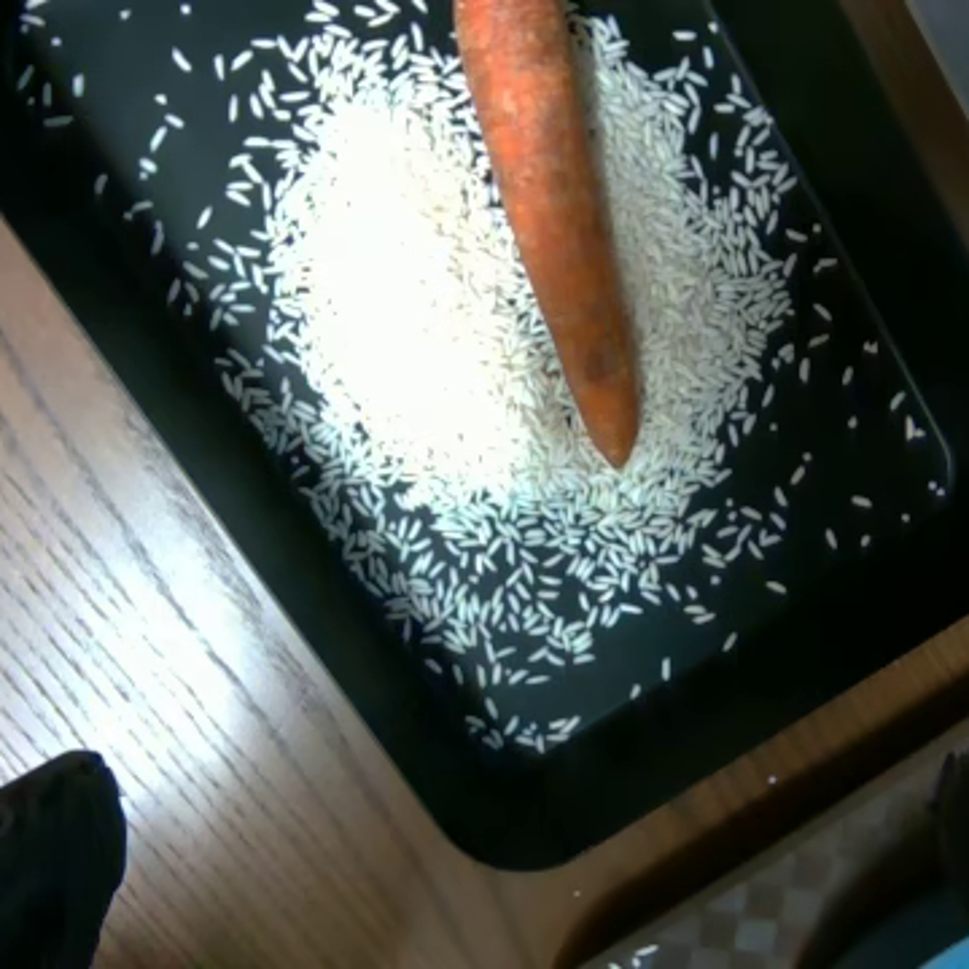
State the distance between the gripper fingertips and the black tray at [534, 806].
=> Right now, the black tray at [534, 806] is 16.7 centimeters from the gripper tips.
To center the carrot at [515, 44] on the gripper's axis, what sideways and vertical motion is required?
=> To line the gripper up with the carrot at [515, 44] in its own frame, it should move 0.2 centimeters left and 7.5 centimeters up.
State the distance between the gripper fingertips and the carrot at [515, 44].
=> Right now, the carrot at [515, 44] is 17.5 centimeters from the gripper tips.
